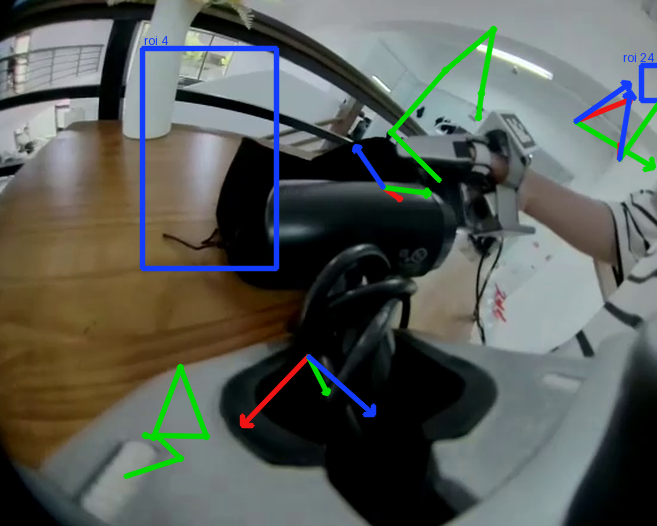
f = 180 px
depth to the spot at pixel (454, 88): 6 feet
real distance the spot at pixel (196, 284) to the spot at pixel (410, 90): 16 feet
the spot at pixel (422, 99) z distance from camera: 8 feet
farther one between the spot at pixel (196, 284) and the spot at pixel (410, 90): the spot at pixel (410, 90)
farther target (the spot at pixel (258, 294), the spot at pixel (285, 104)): the spot at pixel (285, 104)
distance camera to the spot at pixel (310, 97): 5 feet
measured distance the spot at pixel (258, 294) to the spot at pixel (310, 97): 8 feet
